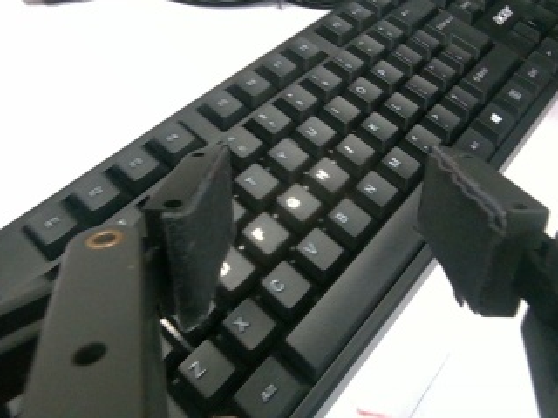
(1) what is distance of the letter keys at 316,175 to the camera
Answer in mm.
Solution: 158
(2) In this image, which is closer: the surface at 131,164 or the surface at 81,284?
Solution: surface at 81,284
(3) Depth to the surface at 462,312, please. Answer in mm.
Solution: 151
